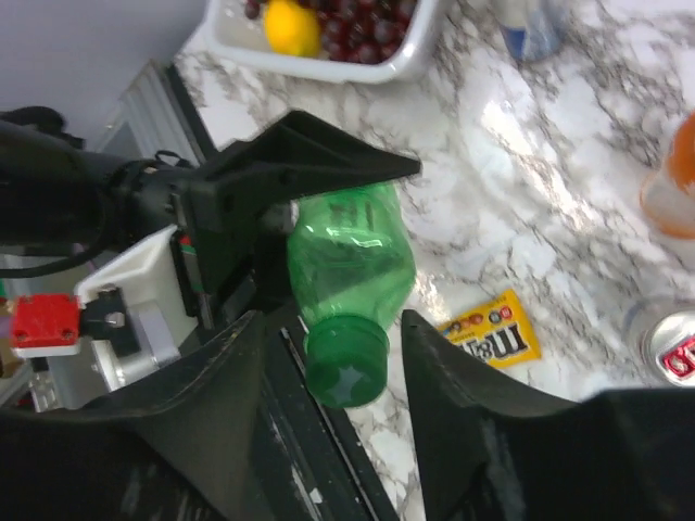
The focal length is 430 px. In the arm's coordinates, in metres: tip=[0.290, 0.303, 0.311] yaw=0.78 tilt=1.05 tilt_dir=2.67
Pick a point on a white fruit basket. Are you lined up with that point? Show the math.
White fruit basket: pixel (235, 38)
Spot straight below the gripper: (350, 318)
Error right in the picture ~ -0.251 m
Error up in the picture ~ 0.307 m
Picture right, in the arm's axes = (cos(yaw), sin(yaw)) = (cos(0.78), sin(0.78)) = (0.711, 0.703)
Picture up, in the arm's axes = (-sin(yaw), cos(yaw)) = (-0.703, 0.711)
Move = error right * picture right + error up * picture up = -0.251 * (0.711, 0.703) + 0.307 * (-0.703, 0.711) = (-0.394, 0.042) m
New position = tip + move = (0.290, 0.303) + (-0.394, 0.042) = (-0.104, 0.345) m
Length of the move = sqrt((-0.394)**2 + 0.042**2) = 0.396 m
Lined up (within 0.02 m)? 0.396 >= 0.02, so no
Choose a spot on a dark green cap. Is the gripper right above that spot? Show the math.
Dark green cap: pixel (345, 344)
Spot straight below the gripper: (350, 318)
Error right in the picture ~ 0.002 m
Error up in the picture ~ -0.009 m
Picture right, in the arm's axes = (cos(yaw), sin(yaw)) = (cos(0.78), sin(0.78)) = (0.711, 0.703)
Picture up, in the arm's axes = (-sin(yaw), cos(yaw)) = (-0.703, 0.711)
Move = error right * picture right + error up * picture up = 0.002 * (0.711, 0.703) + (-0.009) * (-0.703, 0.711) = (0.008, -0.005) m
New position = tip + move = (0.290, 0.303) + (0.008, -0.005) = (0.298, 0.298) m
Length of the move = sqrt(0.008**2 + (-0.005)**2) = 0.009 m
Lined up (within 0.02 m)? 0.009 < 0.02, so yes
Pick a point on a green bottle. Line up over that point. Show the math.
Green bottle: pixel (351, 261)
Spot straight below the gripper: (350, 318)
Error right in the picture ~ -0.010 m
Error up in the picture ~ 0.024 m
Picture right, in the arm's axes = (cos(yaw), sin(yaw)) = (cos(0.78), sin(0.78)) = (0.711, 0.703)
Picture up, in the arm's axes = (-sin(yaw), cos(yaw)) = (-0.703, 0.711)
Move = error right * picture right + error up * picture up = -0.010 * (0.711, 0.703) + 0.024 * (-0.703, 0.711) = (-0.024, 0.010) m
New position = tip + move = (0.290, 0.303) + (-0.024, 0.010) = (0.266, 0.313) m
Length of the move = sqrt((-0.024)**2 + 0.010**2) = 0.026 m
Already lined up (within 0.02 m)? 0.026 >= 0.02, so no
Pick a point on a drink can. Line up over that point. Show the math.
Drink can: pixel (532, 24)
Spot straight below the gripper: (350, 318)
Error right in the picture ~ 0.056 m
Error up in the picture ~ 0.223 m
Picture right, in the arm's axes = (cos(yaw), sin(yaw)) = (cos(0.78), sin(0.78)) = (0.711, 0.703)
Picture up, in the arm's axes = (-sin(yaw), cos(yaw)) = (-0.703, 0.711)
Move = error right * picture right + error up * picture up = 0.056 * (0.711, 0.703) + 0.223 * (-0.703, 0.711) = (-0.117, 0.198) m
New position = tip + move = (0.290, 0.303) + (-0.117, 0.198) = (0.173, 0.501) m
Length of the move = sqrt((-0.117)**2 + 0.198**2) = 0.230 m
Already lined up (within 0.02 m)? 0.230 >= 0.02, so no
